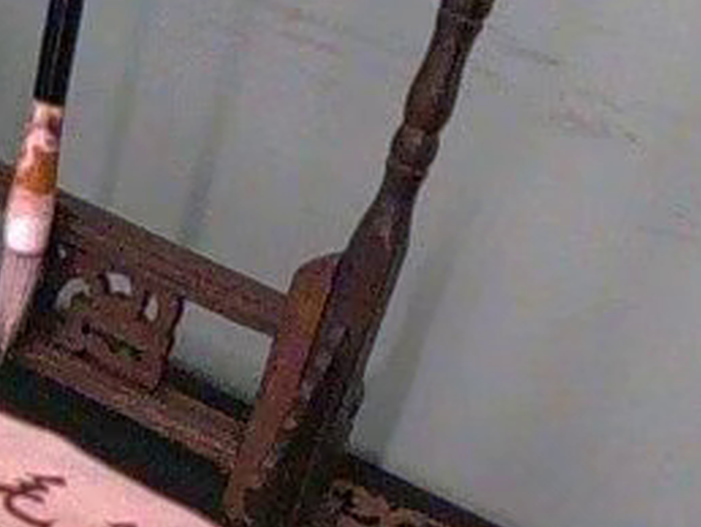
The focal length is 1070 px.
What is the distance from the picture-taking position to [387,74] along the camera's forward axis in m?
0.422

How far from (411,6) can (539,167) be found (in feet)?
0.247

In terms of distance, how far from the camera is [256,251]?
1.521ft

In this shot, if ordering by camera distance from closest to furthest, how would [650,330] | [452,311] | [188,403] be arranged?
[188,403], [650,330], [452,311]

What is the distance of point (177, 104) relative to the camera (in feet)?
1.516

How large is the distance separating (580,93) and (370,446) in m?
0.176

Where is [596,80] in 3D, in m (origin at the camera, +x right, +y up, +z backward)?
(0.089, 0.066, -0.389)

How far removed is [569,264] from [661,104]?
70mm

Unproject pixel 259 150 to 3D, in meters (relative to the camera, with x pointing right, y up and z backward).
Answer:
(-0.035, 0.044, -0.452)

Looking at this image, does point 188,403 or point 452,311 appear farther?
point 452,311

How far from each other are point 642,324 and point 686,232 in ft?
0.131

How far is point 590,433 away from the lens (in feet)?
1.382

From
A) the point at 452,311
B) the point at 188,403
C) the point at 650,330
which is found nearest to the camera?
the point at 188,403

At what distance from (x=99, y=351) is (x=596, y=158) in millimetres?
188

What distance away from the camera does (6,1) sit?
48.4 centimetres

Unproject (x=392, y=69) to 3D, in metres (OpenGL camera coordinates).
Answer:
(0.017, 0.073, -0.420)

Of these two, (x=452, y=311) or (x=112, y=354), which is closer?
(x=112, y=354)

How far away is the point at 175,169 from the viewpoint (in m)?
0.470

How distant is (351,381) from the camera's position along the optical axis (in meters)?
0.314

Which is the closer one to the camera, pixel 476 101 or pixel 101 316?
pixel 101 316

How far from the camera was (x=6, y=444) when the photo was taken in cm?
39.3

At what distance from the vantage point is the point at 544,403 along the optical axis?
1.399 feet

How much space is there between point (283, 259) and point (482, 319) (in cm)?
8.8
